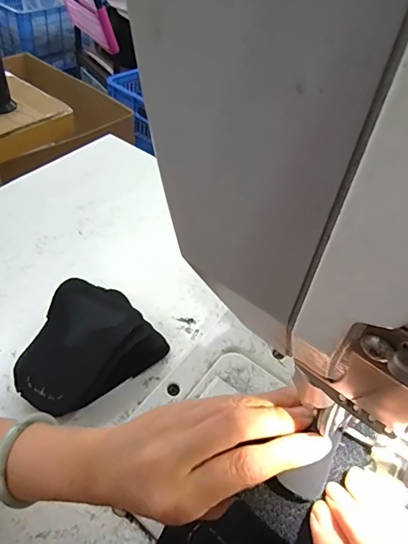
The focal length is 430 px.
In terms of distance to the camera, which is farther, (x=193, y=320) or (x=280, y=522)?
(x=193, y=320)

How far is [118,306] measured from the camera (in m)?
0.44

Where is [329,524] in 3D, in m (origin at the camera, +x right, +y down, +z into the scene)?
(0.054, 0.111, 0.206)

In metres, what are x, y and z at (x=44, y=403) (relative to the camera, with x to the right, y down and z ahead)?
(-0.150, 0.122, 0.392)

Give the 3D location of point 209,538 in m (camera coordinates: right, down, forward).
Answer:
(0.002, 0.187, 0.316)

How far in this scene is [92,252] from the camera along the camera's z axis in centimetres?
55.7

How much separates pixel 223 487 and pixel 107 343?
0.23m

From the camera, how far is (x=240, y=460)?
0.700 feet

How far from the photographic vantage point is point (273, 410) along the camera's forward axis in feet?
0.78

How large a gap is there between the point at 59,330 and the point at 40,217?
22.0 centimetres

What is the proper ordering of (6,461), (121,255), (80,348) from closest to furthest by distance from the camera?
(6,461) → (80,348) → (121,255)

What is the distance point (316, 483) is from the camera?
0.22m

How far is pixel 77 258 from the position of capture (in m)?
0.55

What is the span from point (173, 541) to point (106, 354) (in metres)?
0.17

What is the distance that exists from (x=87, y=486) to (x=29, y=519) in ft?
0.43

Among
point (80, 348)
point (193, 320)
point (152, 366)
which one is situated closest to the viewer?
point (80, 348)

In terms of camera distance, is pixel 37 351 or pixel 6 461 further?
pixel 37 351

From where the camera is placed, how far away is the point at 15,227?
1.836ft

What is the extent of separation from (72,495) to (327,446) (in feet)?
0.52

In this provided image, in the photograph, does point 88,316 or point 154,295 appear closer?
point 88,316

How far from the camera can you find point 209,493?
21.2 cm

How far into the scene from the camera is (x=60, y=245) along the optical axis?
0.56 m

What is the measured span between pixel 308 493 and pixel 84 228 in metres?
0.46
